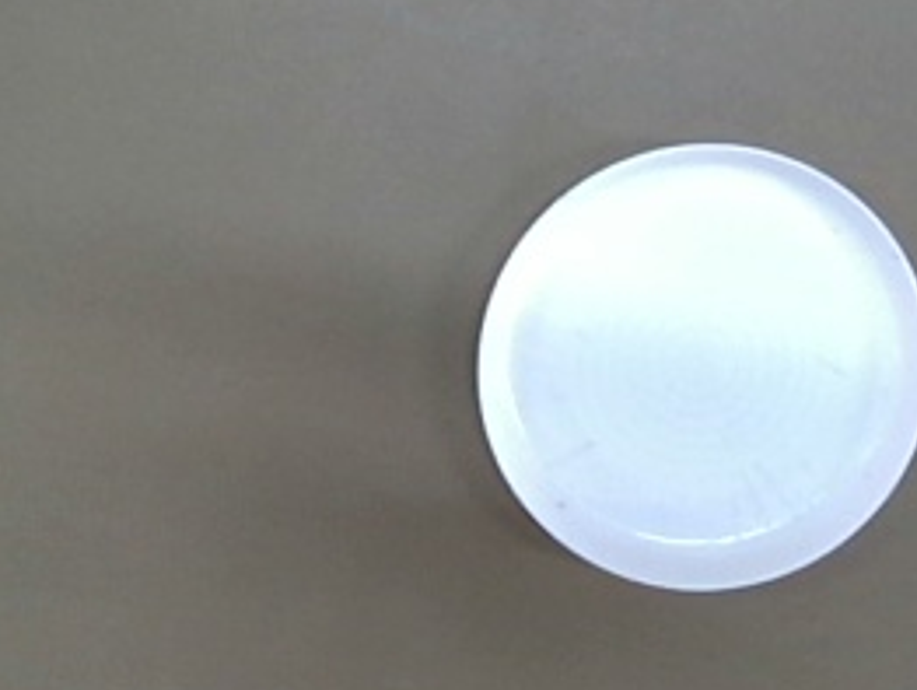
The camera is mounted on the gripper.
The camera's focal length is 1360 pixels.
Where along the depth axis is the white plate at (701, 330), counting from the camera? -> 55.9 cm
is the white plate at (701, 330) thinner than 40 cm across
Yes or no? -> yes
